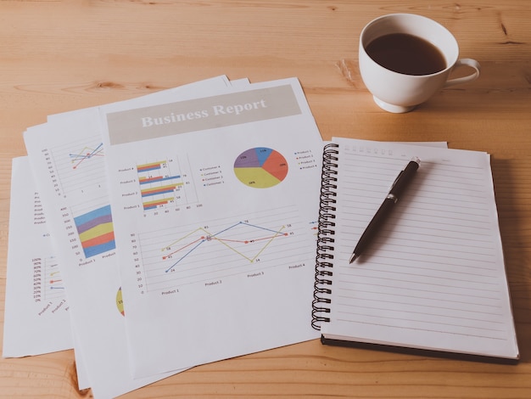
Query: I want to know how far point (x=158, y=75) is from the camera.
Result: 91.2 cm
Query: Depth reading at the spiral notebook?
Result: 74.3 cm
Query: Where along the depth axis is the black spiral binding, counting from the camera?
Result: 75.9 cm
